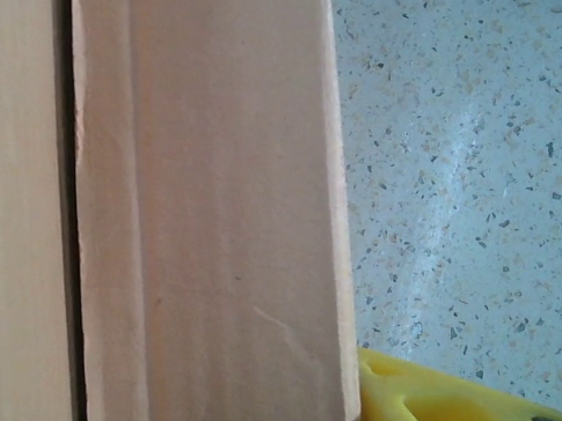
Operator: wrist view, fingers at the box seen at (203, 216), up or down?
Robot: up
